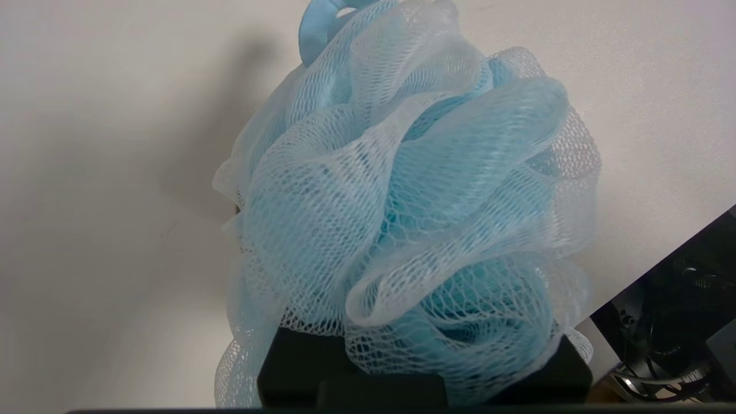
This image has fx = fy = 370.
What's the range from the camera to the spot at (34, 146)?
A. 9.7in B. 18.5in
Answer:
A
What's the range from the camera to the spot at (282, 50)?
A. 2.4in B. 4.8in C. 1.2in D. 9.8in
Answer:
D
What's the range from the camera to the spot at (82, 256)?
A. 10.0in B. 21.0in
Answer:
A
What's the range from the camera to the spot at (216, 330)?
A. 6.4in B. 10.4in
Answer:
B
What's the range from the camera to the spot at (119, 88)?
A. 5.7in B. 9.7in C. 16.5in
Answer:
B
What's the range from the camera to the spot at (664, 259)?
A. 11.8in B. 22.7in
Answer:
A
